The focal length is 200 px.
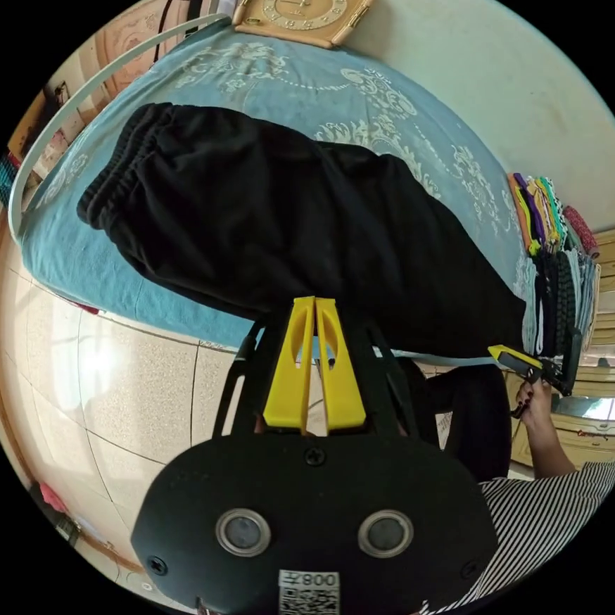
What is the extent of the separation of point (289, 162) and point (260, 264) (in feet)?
0.367

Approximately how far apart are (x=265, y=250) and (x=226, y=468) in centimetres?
15.4

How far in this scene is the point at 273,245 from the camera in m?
0.167

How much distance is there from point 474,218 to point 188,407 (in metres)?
0.962

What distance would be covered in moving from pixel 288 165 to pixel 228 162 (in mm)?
61

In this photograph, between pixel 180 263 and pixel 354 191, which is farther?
pixel 354 191

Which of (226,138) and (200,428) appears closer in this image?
(226,138)

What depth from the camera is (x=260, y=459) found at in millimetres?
46

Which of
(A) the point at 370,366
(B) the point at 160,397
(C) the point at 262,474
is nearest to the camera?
(C) the point at 262,474

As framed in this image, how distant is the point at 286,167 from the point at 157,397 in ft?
2.480

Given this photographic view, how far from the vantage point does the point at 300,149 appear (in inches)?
6.78

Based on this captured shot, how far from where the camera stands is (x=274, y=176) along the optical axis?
160 mm

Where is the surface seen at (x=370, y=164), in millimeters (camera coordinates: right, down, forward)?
(76, -177, 199)

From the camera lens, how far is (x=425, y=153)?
26.7 cm

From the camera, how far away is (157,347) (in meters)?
0.534

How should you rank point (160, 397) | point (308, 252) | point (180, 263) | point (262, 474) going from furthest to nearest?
1. point (160, 397)
2. point (308, 252)
3. point (180, 263)
4. point (262, 474)

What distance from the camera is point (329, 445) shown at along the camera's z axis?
0.162 ft

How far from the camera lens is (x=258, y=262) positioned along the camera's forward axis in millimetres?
161

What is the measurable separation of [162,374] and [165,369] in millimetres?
24

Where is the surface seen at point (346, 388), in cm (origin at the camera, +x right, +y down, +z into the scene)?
(1.5, 3.1, 7.1)

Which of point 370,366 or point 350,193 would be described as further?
point 350,193

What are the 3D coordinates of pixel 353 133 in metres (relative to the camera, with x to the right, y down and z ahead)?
(0.065, -0.258, 0.220)

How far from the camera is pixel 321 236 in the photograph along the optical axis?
7.23 inches
